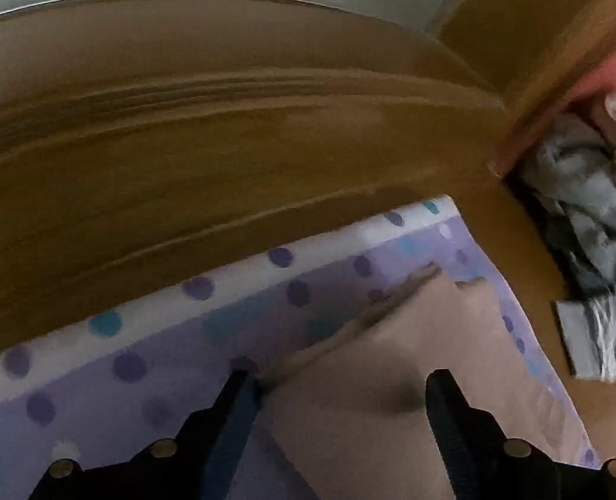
* **point-to-point distance the surface at x=244, y=90–the surface at x=58, y=373:** 132 mm
* **measured depth of the surface at x=87, y=179:** 111 mm
* **the surface at x=485, y=89 camera distance:** 265 mm
